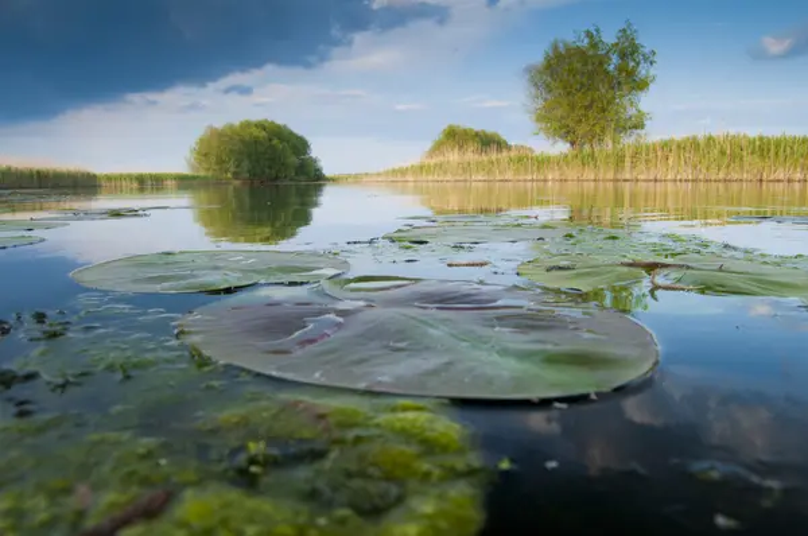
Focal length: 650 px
Find which of the large lily pad at pixel <427, 340> and the surface at <391, 447> lies farther from the camera.
a: the large lily pad at pixel <427, 340>
b: the surface at <391, 447>
a
Tell me the distance between the camera and the surface at <294, 432>.
a: 57.0 cm
b: 17.0 cm
c: 31.1 cm
c
Quick one: depth of the surface at <406, 388>?
a: 32.8 cm
b: 59.6 cm
c: 18.0 cm
d: 9.9 cm
a
Could you tell me how far apart the surface at <294, 432> and the surface at <406, 388> really are?
a: 3.9 cm
b: 5.9 cm
c: 13.3 cm
d: 8.9 cm
b
Distance of the surface at <39, 446> from camera < 20 cm?
a: Yes
b: No
b
